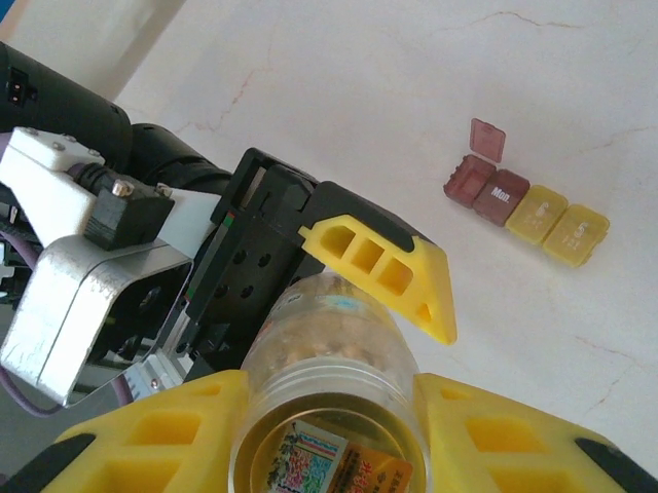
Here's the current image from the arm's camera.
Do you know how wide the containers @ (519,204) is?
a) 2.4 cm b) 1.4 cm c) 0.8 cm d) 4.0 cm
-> d) 4.0 cm
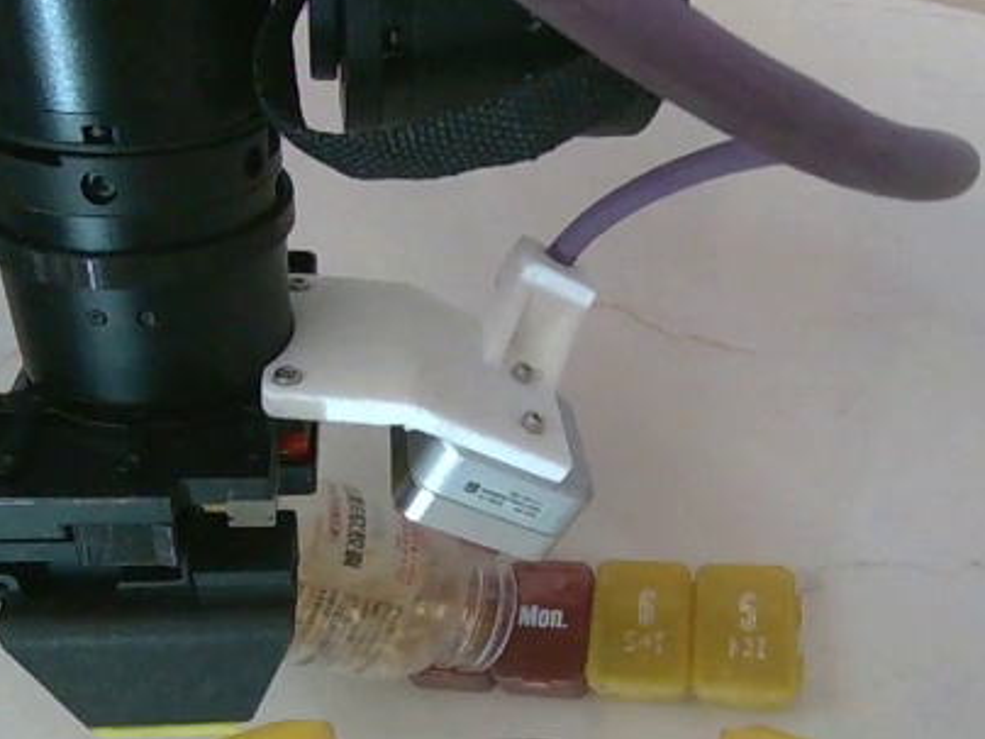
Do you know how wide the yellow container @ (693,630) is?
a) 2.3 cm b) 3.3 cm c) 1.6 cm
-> b) 3.3 cm
